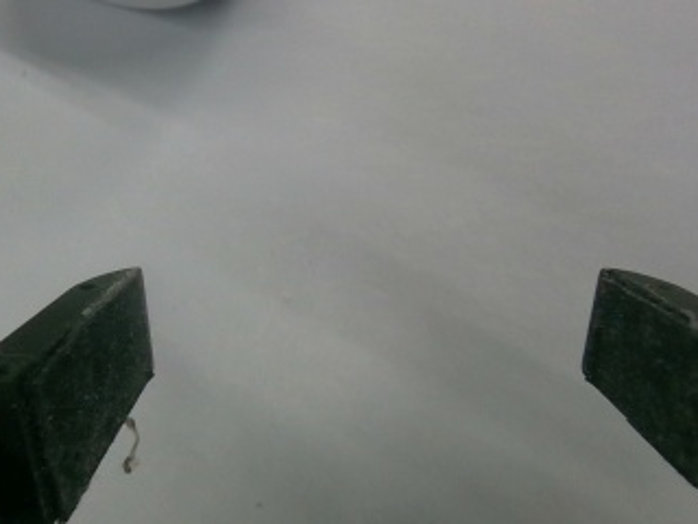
Q: Give me the depth of the surface at (670, 36).
A: About 15.3 cm.
Q: Give me the depth of the surface at (424, 99).
A: About 15.7 cm.
Q: Give me the depth of the surface at (223, 99).
A: About 16.6 cm.
